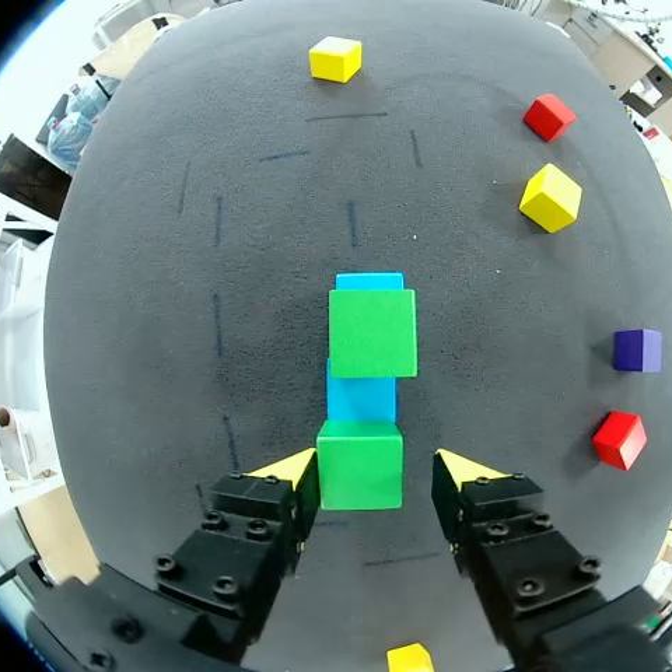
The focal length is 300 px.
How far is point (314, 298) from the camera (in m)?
0.157
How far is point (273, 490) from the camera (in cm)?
7.3
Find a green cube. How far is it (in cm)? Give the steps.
Location: (370, 322)
Edge pixels: (329, 333), (416, 333)
Size in the image = 416 - 329 = 87 px
True size ≈ 3.0 cm
Depth = focal length * true size / size in the image = 300 * 3.0 / 87 = 10.3 cm
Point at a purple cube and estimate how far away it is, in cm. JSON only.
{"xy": [629, 343], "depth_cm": 15.5}
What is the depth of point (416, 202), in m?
0.164
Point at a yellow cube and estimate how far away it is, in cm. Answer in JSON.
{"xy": [550, 202], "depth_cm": 14.3}
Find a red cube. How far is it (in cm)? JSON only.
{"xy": [548, 118], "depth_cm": 15.2}
